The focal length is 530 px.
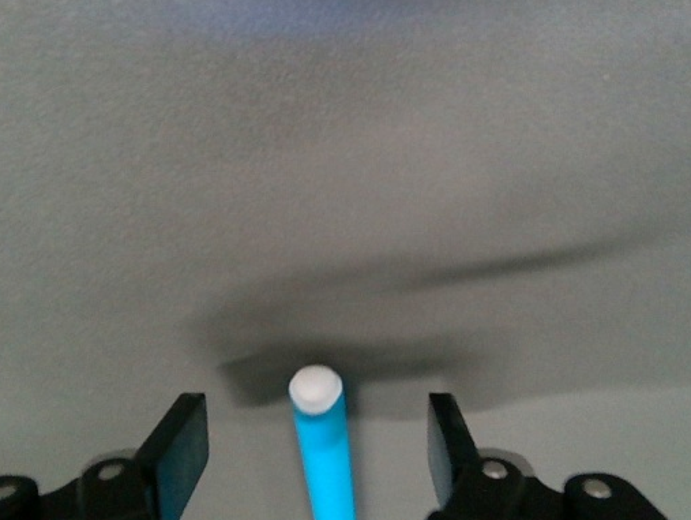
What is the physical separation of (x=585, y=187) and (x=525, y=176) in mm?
14

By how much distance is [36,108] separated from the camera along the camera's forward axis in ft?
0.34

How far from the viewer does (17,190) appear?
11.7cm

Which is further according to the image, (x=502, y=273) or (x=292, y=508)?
(x=292, y=508)

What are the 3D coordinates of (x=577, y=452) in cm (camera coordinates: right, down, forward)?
(7.6, 6.3, 17.5)

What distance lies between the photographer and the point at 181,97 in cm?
10.3

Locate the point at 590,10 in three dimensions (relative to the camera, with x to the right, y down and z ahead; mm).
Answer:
(43, -44, 91)

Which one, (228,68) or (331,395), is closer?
(228,68)

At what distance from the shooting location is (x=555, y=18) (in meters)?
0.09

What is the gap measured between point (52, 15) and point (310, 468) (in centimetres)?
13.6

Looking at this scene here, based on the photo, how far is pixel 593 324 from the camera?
139 mm

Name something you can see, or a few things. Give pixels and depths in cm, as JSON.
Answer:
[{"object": "blue marker", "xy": [319, 467], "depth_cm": 16.1}]

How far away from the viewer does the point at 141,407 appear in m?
0.17

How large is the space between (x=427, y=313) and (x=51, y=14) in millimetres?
105

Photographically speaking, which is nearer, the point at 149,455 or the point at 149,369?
the point at 149,455

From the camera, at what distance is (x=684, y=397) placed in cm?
15.6

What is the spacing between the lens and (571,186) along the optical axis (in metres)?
0.11

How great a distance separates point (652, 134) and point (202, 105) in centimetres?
9.1
